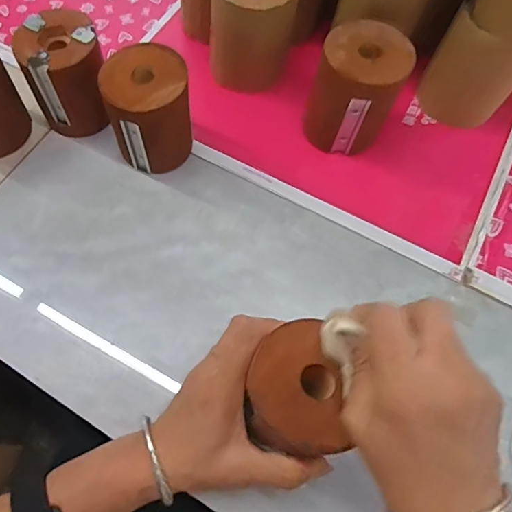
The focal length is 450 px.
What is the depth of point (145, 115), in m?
0.401
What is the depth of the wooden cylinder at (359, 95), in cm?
44.3
